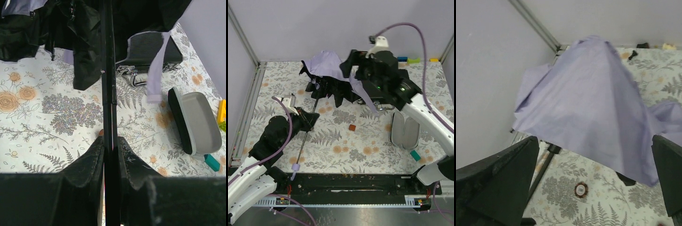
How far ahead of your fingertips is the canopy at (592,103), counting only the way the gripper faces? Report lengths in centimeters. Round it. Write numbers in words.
Eight centimetres.
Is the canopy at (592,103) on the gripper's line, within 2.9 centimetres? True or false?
False.
